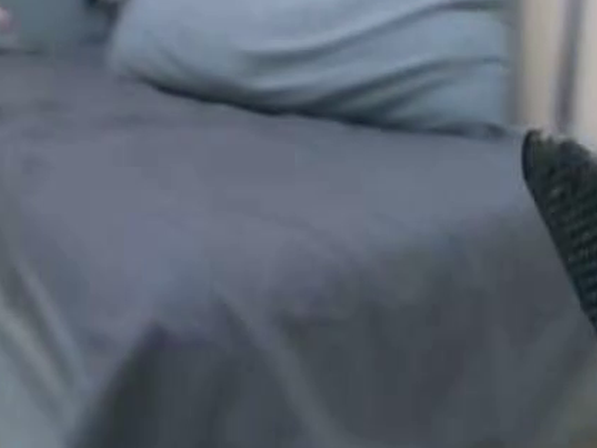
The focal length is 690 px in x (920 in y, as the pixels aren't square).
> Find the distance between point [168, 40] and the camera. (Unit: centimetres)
Estimated at 108.5 cm.
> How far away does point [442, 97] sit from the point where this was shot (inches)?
Its depth is about 38.6 in.
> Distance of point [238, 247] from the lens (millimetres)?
Approximately 555 mm.
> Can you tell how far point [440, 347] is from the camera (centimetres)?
I'd estimate 67.7 cm.
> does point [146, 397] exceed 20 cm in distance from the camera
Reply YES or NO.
YES
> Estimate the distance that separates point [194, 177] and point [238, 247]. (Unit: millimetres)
I get 162 mm.
